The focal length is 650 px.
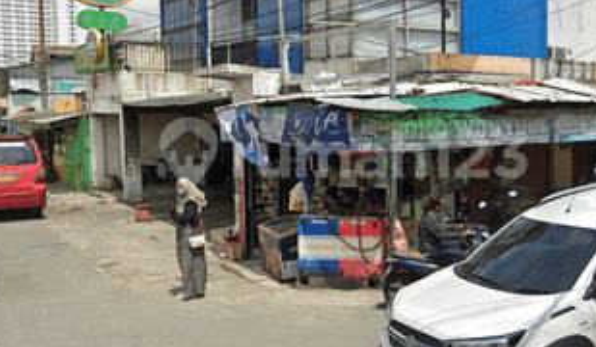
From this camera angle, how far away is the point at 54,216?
17.6 meters

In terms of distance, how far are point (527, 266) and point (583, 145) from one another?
1031 cm

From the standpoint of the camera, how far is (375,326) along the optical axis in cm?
784

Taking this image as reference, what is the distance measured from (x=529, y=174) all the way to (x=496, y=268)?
9.00 metres

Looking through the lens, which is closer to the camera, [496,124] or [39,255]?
[496,124]

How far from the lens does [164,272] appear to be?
11.1 metres

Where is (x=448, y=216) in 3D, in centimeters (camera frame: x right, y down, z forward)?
(242, 69, 1027)

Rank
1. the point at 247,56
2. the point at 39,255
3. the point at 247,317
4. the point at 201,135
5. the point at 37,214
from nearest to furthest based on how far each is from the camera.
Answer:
the point at 247,317 → the point at 39,255 → the point at 37,214 → the point at 201,135 → the point at 247,56

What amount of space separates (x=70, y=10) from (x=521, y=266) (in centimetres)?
5824

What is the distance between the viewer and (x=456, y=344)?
4.69m

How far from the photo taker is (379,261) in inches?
381

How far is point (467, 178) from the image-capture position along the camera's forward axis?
38.3 feet

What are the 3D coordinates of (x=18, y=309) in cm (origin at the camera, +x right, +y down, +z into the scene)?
(-365, 178, 891)

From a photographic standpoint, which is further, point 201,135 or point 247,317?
point 201,135

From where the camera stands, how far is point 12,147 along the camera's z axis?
683 inches

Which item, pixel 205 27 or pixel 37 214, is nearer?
pixel 37 214

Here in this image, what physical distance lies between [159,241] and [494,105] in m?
7.49

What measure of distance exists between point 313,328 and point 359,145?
260 centimetres

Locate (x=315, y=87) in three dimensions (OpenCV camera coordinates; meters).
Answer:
(0.39, -1.77, 13.32)

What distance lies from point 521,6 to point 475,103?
1571 cm

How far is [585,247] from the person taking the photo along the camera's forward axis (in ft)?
17.2

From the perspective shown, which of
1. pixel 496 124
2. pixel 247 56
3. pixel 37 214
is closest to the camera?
pixel 496 124

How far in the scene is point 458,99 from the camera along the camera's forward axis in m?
9.88
